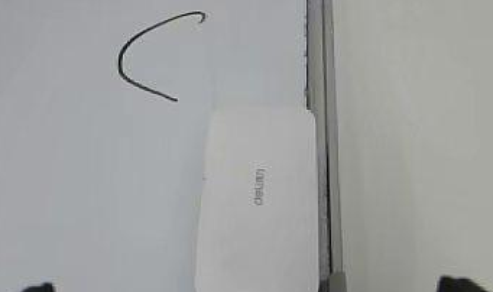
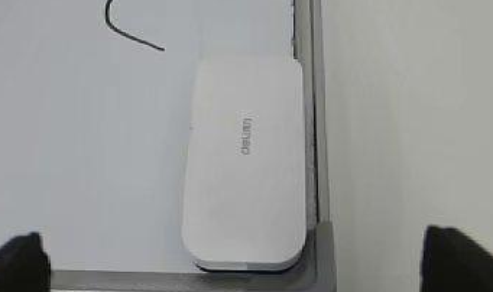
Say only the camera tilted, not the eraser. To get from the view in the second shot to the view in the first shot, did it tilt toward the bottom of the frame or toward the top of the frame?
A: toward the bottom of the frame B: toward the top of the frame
B

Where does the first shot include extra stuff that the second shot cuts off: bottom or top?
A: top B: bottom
A

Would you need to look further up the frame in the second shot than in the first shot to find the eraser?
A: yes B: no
A

